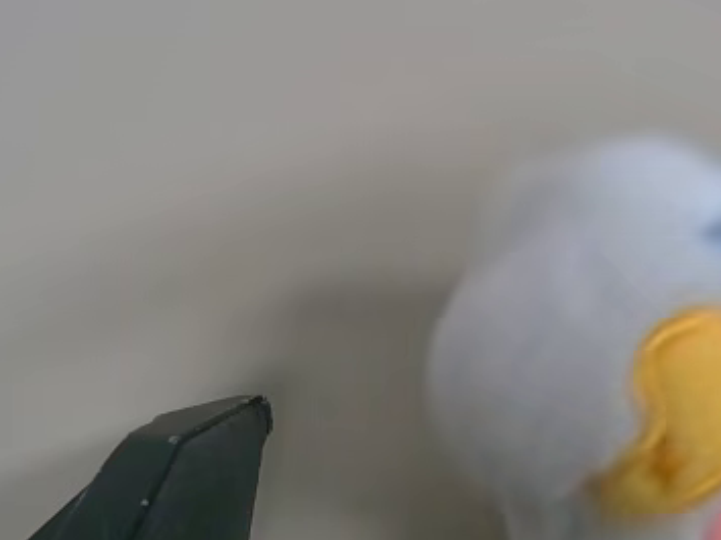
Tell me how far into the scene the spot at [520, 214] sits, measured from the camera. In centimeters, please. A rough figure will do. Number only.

9

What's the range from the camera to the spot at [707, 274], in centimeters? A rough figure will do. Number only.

8

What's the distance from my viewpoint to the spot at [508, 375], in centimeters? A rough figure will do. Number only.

8

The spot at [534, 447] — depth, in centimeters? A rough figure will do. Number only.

8

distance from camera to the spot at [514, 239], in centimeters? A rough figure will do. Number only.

8

